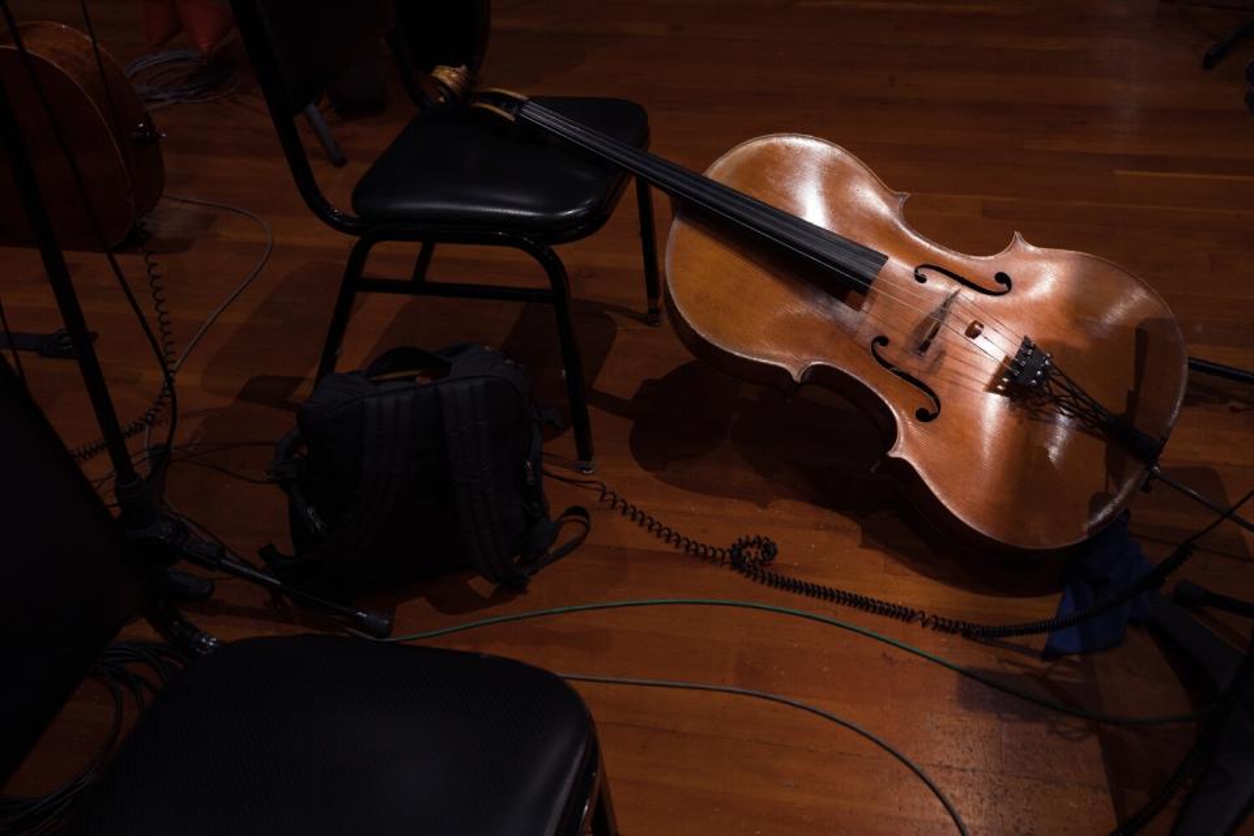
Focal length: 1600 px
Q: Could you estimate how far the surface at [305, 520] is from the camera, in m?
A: 2.24 metres.
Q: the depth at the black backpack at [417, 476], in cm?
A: 220 centimetres.
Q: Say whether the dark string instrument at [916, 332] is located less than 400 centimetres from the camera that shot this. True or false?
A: True.
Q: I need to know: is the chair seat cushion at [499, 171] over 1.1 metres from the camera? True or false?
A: True.
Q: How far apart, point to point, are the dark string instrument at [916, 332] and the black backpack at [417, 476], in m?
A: 0.71 metres.
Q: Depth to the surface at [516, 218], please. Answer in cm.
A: 224 centimetres.
